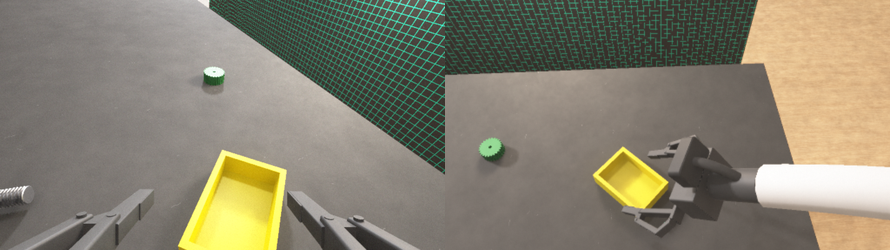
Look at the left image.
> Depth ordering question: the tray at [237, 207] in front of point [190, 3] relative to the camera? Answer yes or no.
yes
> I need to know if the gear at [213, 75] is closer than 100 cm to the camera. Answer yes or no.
yes
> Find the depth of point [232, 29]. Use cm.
74.7 cm
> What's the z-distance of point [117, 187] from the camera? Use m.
0.258 m
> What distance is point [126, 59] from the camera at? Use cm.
51.2 cm
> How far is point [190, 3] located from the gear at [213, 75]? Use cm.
72.1 cm
